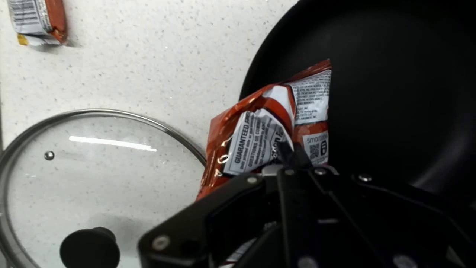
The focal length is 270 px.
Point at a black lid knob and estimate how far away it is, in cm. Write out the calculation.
Location: (88, 248)
Opposite edges: (60, 247), (118, 247)
Apparent size = 118 − 60 = 58 px
Real size ≈ 5.6 cm
Distance = focal length × real size ÷ apparent size = 270 × 5.6 ÷ 58 = 26.1 cm
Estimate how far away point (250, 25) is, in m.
0.278
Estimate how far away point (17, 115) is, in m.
0.297
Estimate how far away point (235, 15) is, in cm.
27.5
